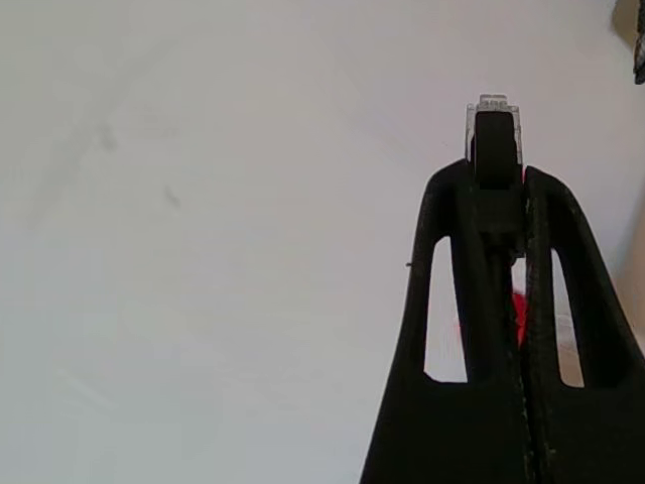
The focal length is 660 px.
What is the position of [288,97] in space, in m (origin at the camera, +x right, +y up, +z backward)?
(-0.020, 0.096, -0.441)

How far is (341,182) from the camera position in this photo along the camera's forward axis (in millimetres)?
443

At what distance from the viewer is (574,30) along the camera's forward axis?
0.55m

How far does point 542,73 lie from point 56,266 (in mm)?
389

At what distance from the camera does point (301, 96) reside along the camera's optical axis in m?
0.45

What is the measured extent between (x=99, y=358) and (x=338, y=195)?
0.17 meters

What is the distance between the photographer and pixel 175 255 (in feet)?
1.31

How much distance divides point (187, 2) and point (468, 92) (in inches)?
8.27

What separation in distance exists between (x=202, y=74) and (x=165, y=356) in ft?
0.57

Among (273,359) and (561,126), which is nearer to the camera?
(273,359)

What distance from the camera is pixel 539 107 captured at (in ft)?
1.70

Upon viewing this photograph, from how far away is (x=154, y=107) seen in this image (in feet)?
1.35

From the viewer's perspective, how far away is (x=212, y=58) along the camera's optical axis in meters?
0.43

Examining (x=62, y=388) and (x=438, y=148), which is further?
(x=438, y=148)

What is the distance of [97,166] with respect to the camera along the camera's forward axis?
394mm

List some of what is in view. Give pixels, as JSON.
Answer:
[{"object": "ethernet cable", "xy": [472, 133]}]

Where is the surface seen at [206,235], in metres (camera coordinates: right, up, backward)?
(-0.066, 0.004, -0.406)
